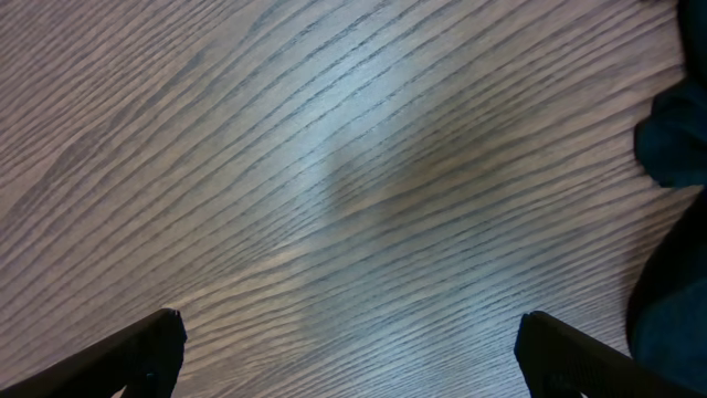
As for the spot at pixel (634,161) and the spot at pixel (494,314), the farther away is the spot at pixel (494,314).
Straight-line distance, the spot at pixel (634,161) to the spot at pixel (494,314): 113 mm.
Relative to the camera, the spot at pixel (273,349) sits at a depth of 241 mm.
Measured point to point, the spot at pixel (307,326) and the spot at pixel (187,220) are 103 mm apart.
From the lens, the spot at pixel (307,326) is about 234 mm away.
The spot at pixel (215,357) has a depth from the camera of 249 mm.
